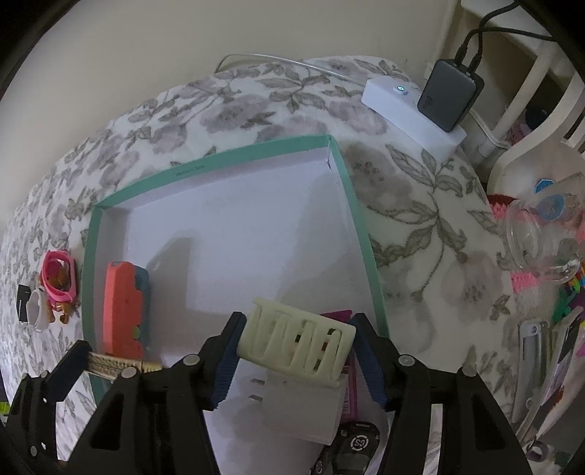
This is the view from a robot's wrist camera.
point x=216, y=210 camera depth: 167 millimeters
sensor-to-point x=348, y=400 distance: 118 millimeters
point x=324, y=121 depth estimate: 192 millimeters
deeper object, point x=448, y=205 vs point x=166, y=364: Point x=448, y=205
point x=140, y=261 z-depth: 160 millimeters
point x=210, y=253 depth estimate: 158 millimeters
range point x=216, y=210 to point x=324, y=121: 135 millimeters
